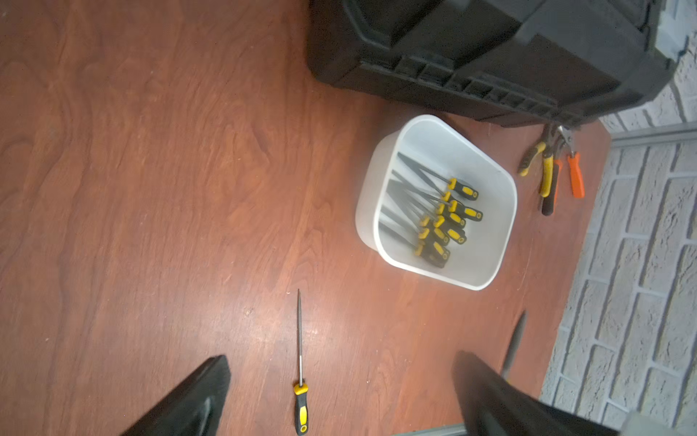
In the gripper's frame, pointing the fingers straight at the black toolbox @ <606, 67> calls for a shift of 24.4 cm right and 10.7 cm up.
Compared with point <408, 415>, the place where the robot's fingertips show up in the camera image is higher.
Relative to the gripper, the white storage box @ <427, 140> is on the right.
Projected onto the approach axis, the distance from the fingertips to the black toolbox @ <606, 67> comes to 20.1 cm.
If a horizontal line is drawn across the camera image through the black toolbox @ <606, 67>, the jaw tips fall below it.
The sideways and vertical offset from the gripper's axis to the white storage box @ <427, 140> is 11.0 cm right and 3.5 cm up.
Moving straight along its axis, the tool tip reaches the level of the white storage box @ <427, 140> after 27.0 cm.
